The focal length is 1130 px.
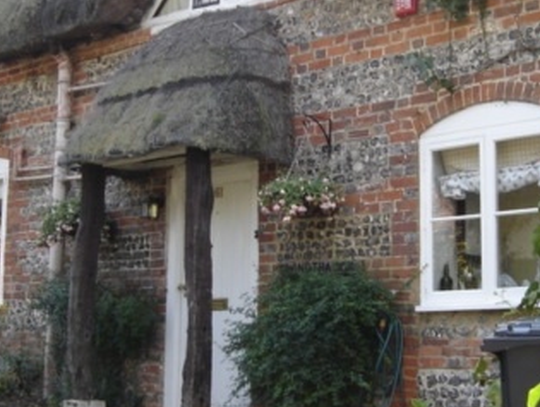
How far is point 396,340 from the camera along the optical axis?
325 inches

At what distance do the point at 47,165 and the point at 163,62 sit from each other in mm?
2866

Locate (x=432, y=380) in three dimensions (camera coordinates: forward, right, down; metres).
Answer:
(8.03, 1.17, 1.26)

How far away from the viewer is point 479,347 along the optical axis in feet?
25.3

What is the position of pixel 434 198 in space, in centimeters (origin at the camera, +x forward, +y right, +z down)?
(828, 121, -4)

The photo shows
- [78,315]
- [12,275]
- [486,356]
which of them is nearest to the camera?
[486,356]

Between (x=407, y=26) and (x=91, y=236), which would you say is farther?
(x=91, y=236)

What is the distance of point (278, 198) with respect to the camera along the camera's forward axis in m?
8.70

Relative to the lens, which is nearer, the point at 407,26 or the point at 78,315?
the point at 407,26

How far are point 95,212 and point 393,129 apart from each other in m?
3.15

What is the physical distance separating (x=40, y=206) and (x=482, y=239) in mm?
5528

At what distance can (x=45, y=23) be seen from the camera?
11.3 m

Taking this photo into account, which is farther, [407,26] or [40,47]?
[40,47]

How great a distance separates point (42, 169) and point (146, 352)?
2542 mm

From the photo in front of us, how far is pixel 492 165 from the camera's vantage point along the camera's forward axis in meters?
7.89

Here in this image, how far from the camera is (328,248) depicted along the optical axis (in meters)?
8.93

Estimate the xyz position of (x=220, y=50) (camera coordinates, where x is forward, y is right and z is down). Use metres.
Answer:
(9.17, -0.40, -1.24)

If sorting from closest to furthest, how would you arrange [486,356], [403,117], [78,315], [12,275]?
[486,356] → [403,117] → [78,315] → [12,275]

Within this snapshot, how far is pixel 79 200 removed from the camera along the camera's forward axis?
10812mm

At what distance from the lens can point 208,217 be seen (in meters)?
8.96

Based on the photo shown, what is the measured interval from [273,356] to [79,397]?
103 inches

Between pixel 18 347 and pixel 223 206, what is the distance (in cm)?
330

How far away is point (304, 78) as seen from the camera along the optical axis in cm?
924
